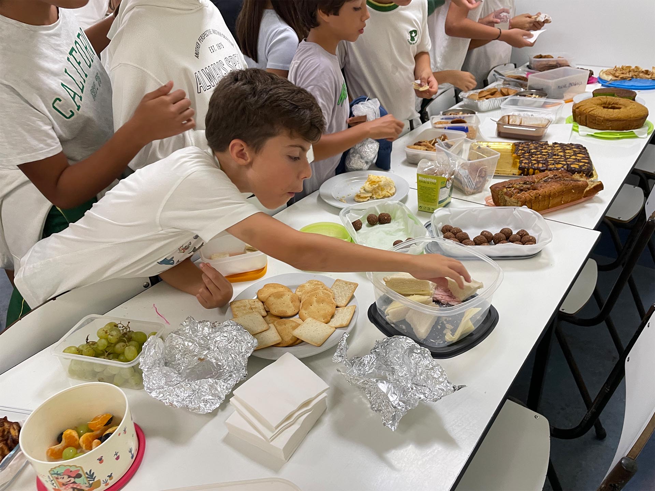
bigger one? the plate with scrambled egg at x=363, y=188 vs the container of green grapes at x=105, y=349
Answer:
The plate with scrambled egg.
If you measured the white tray with truffle at x=492, y=227 with a tape, what would you get along its longest side? Round it. Say it as you would aloud.
Answer:
Thirty centimetres.
Hey, which is nearer the camera, the white tray with truffle at x=492, y=227 or the container of green grapes at x=105, y=349?
Answer:
The container of green grapes.
How far away from the viewer does the plastic food container at x=434, y=315 sit? Round it. Say it as you would aloud.
Answer:
One hundred twelve centimetres.
Looking at the plastic food container at x=434, y=315, how wide is it? Round it. Say it as you would aloud.
Answer:
Twenty-four centimetres.
whats closer to the camera the white ceramic plate at x=303, y=346 or the plate with scrambled egg at x=363, y=188
Answer:
The white ceramic plate.
